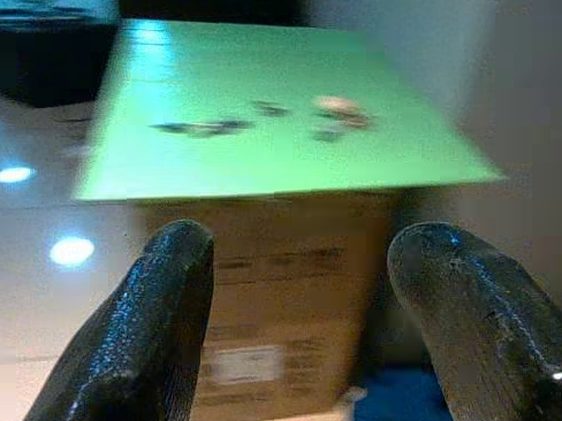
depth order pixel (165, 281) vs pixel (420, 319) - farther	pixel (420, 319)
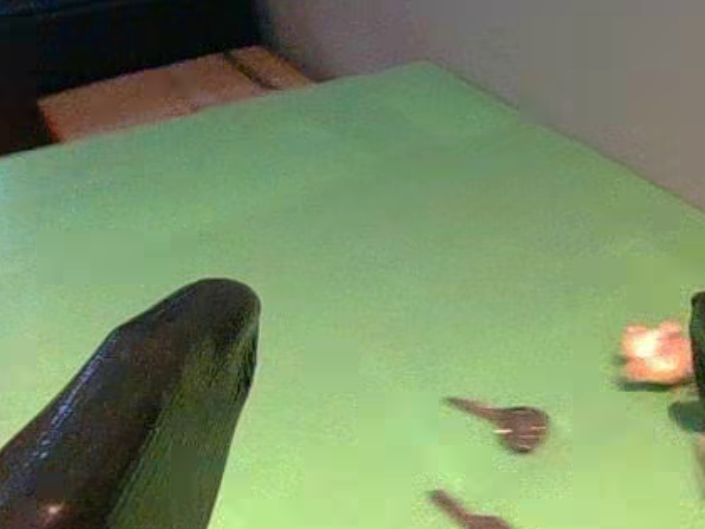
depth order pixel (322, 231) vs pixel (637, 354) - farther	pixel (322, 231)
